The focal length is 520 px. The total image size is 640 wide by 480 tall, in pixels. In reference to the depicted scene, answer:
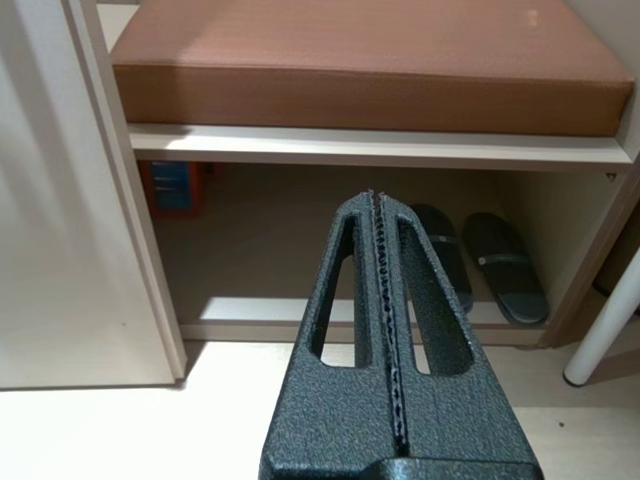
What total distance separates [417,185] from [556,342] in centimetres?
46.5

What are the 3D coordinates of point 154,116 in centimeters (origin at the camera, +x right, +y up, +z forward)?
(-22.5, 16.8, 70.8)

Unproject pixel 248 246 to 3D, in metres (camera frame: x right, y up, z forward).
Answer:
(-0.146, -0.013, 1.072)

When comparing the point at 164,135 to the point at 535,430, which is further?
the point at 535,430

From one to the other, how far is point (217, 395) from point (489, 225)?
627 millimetres

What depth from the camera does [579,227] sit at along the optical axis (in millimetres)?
822

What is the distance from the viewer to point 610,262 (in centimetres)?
92.8

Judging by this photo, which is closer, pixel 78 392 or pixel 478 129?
pixel 478 129

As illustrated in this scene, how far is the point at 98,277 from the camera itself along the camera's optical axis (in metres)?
0.71

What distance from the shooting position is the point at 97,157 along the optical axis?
58.7 centimetres

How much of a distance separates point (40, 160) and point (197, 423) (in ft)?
1.63

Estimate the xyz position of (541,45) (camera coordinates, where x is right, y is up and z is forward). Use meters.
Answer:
(0.313, 0.275, 0.729)

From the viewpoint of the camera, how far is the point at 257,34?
72.0 cm

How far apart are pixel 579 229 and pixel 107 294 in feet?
2.38

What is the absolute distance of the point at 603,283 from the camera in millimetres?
983

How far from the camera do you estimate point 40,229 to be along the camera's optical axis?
651mm

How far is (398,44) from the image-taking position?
713 mm

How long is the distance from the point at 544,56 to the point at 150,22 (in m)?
0.55

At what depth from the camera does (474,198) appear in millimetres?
1199

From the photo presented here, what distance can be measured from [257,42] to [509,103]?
13.71 inches

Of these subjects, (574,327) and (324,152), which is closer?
(324,152)
